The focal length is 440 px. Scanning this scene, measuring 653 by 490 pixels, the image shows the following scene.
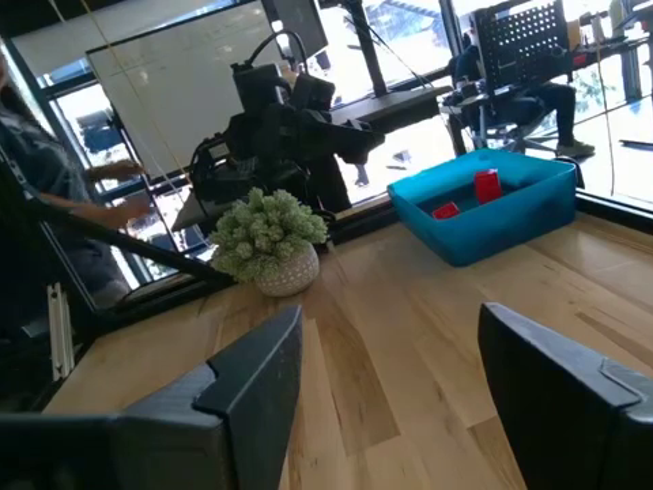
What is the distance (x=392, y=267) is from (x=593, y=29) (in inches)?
109.47

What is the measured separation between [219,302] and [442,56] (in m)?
3.23

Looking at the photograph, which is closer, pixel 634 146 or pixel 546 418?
pixel 546 418

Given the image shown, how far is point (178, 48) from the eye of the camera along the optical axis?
2.79 metres

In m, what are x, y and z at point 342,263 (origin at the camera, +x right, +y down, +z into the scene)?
(0.024, 0.027, 0.659)

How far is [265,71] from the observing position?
0.61 meters

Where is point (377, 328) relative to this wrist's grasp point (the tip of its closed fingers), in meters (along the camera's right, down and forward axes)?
(0.037, 0.069, 0.351)

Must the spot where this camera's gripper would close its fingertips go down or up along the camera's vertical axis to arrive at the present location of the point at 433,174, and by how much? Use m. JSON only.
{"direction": "up", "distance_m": 0.137}

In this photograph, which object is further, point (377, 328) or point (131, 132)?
point (131, 132)

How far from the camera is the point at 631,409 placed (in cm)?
5.6

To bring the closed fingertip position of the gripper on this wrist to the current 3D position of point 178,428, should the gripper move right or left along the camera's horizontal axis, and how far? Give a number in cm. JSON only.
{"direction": "left", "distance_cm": 3.3}

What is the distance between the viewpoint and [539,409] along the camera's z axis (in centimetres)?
7.6

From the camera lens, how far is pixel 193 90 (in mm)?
2871

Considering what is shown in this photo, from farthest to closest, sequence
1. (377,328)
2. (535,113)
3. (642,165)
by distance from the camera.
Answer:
(642,165), (535,113), (377,328)

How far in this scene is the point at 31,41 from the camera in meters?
2.81

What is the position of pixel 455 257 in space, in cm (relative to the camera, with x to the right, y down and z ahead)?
(15.2, 1.5, 51.3)

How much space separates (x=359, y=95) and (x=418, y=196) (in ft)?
3.05

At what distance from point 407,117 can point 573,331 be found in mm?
848

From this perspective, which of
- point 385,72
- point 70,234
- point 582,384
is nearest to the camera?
point 582,384

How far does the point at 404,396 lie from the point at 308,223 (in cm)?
28.8

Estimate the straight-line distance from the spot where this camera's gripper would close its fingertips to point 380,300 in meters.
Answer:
0.41

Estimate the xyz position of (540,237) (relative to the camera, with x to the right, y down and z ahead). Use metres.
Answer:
(0.257, -0.009, 0.513)

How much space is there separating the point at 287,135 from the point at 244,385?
0.53 meters

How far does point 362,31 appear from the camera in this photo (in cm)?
143.7

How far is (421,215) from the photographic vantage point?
0.56m

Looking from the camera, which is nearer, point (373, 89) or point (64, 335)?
point (64, 335)

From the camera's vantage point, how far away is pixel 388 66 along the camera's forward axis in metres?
1.49
